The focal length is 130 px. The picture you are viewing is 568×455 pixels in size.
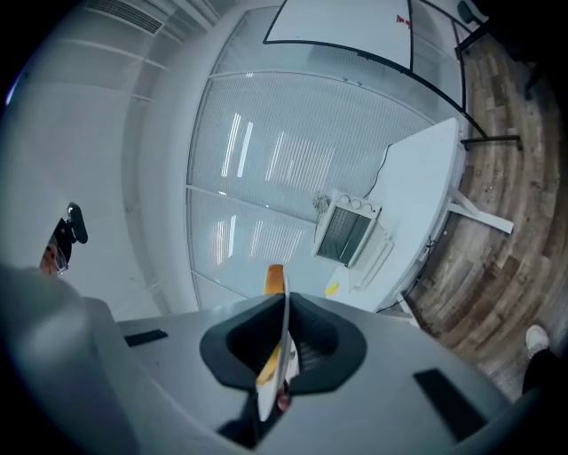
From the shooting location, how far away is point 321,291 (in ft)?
3.947

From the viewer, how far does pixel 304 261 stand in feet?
3.751

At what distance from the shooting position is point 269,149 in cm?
91.6

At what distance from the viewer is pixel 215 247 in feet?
4.421

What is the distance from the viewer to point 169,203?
1.309 metres

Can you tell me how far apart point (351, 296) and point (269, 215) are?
2.652 ft

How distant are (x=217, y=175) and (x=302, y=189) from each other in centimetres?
75.5

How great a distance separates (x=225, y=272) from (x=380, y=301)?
1.480 metres

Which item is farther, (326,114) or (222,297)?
(222,297)

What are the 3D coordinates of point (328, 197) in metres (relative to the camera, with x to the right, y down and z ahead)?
(0.267, -0.182, 0.787)

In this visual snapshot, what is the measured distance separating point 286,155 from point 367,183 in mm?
617

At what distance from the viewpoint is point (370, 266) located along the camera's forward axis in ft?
1.784

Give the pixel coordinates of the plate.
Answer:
(269, 391)

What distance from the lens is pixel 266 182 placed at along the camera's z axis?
1003 millimetres

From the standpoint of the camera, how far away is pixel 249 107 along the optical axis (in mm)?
829

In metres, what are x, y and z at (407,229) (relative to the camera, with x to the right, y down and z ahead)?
(0.450, 0.008, 0.391)

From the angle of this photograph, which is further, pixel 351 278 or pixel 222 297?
pixel 222 297

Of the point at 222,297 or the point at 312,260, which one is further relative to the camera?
the point at 222,297
